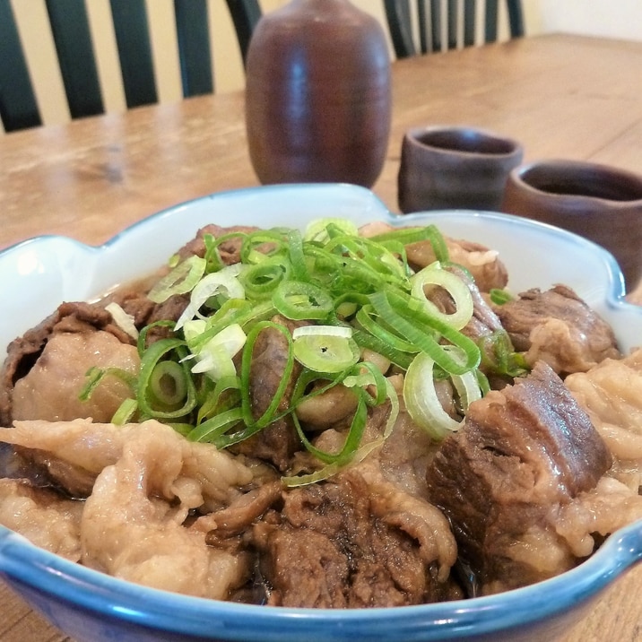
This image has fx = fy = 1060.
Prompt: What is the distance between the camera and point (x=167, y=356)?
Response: Looks like 27.4 centimetres.

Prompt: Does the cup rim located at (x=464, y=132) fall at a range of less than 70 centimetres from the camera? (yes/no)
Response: yes

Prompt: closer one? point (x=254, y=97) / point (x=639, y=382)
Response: Point (x=639, y=382), it seems.

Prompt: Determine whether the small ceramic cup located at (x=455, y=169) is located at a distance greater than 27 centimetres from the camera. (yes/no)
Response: yes

